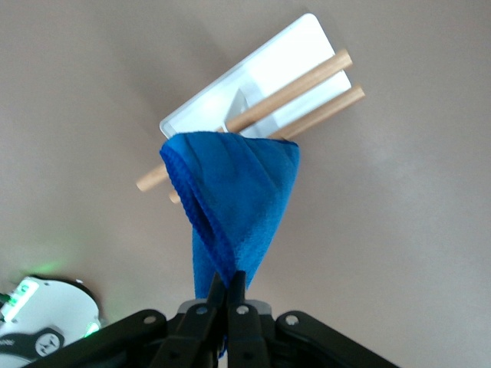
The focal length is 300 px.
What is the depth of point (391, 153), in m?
0.422
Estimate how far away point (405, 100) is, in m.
0.383
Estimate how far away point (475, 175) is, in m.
0.431
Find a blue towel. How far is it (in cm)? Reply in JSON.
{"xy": [232, 179], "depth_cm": 17.1}
